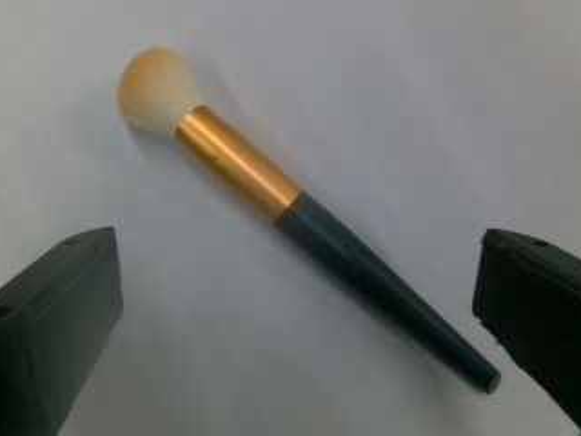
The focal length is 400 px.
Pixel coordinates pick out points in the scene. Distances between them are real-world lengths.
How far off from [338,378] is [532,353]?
80mm

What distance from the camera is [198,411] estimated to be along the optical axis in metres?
0.145

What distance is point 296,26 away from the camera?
0.504 feet

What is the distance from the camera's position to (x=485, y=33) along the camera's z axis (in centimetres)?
15.5

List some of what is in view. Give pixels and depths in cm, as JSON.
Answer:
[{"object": "makeup brush", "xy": [276, 193], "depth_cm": 13.5}]

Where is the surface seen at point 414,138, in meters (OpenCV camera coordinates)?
(0.047, -0.030, 0.153)

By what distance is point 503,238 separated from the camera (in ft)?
0.288

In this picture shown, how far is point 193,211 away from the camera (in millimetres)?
149

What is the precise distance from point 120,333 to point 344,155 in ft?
0.357

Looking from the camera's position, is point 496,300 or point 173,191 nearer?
point 496,300

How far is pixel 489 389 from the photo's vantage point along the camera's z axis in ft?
0.469

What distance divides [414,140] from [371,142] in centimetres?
1.6

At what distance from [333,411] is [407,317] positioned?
45 millimetres

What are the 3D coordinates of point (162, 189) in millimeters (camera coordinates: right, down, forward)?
(-50, -11, 149)

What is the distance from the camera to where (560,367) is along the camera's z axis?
75mm

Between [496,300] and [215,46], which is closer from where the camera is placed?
[496,300]

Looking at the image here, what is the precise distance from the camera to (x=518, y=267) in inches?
3.23
